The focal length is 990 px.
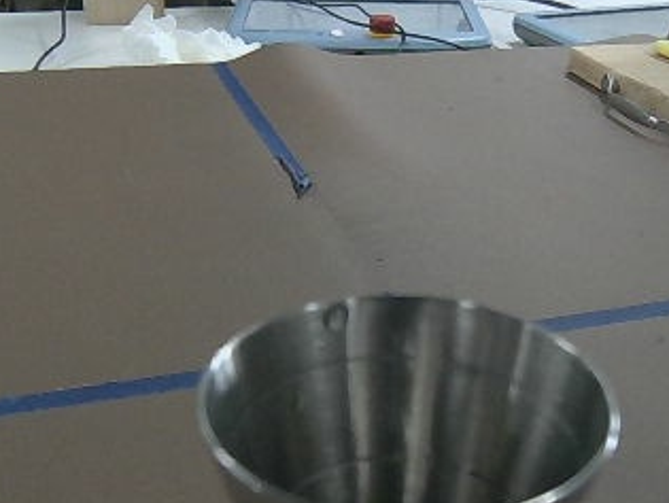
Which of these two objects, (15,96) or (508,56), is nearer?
(15,96)

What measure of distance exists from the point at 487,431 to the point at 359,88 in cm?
54.0

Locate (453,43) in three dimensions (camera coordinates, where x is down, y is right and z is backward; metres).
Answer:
(-0.229, 0.131, -1.095)

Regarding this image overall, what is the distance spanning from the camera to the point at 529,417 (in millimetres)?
128

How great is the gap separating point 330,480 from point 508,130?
1.543ft

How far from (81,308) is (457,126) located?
285 millimetres

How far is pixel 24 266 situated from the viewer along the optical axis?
413 millimetres

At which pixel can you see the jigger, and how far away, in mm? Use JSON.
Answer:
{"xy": [408, 495], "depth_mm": 139}

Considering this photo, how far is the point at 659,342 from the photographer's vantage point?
0.358 meters

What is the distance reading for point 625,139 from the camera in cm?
57.0

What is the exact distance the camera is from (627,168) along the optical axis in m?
0.525

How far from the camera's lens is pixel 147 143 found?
1.816 ft

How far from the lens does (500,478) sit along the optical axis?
0.434 ft

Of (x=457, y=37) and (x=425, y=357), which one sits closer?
(x=425, y=357)

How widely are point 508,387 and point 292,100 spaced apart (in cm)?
51.3

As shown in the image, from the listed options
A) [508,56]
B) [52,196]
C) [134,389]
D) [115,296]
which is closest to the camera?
[134,389]

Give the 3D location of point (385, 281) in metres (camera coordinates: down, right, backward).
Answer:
(0.012, 0.021, -0.403)

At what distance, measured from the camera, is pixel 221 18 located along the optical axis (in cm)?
129.9
